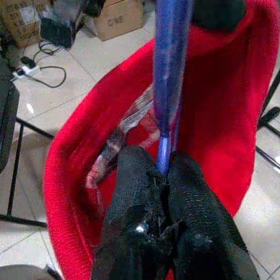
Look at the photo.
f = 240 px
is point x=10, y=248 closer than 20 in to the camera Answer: no
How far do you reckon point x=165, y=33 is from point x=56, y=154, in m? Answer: 0.081
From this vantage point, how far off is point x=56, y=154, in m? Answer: 0.116
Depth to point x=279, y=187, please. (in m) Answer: 0.852
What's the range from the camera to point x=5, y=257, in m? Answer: 0.815
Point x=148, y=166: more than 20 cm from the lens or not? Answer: no
